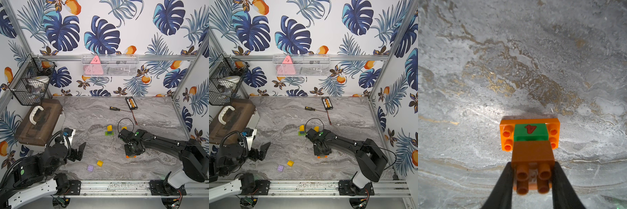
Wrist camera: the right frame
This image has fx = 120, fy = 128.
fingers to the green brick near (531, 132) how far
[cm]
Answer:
The green brick near (531, 132) sits 2.8cm from the gripper's fingertips.
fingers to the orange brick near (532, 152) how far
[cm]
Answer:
The orange brick near (532, 152) sits 1.7cm from the gripper's fingertips.
